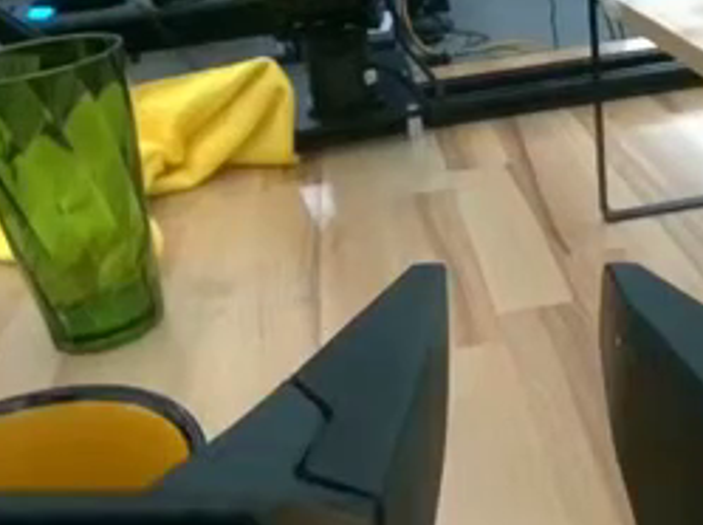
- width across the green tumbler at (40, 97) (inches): 2.8
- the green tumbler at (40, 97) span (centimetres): 17.0
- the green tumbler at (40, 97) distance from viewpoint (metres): 0.445
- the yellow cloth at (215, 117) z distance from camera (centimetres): 70.9
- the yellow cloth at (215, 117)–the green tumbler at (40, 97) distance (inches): 10.4
